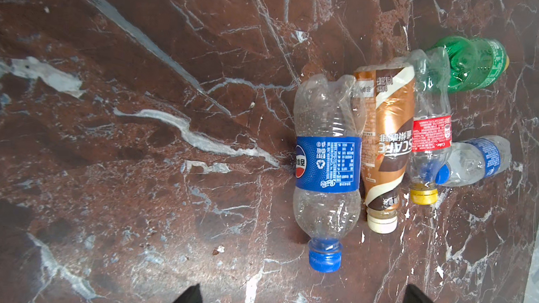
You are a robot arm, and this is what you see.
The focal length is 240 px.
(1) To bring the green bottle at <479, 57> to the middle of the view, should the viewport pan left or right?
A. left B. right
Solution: B.
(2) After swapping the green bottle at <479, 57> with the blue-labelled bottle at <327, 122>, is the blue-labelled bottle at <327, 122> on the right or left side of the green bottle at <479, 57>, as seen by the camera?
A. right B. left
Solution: A.
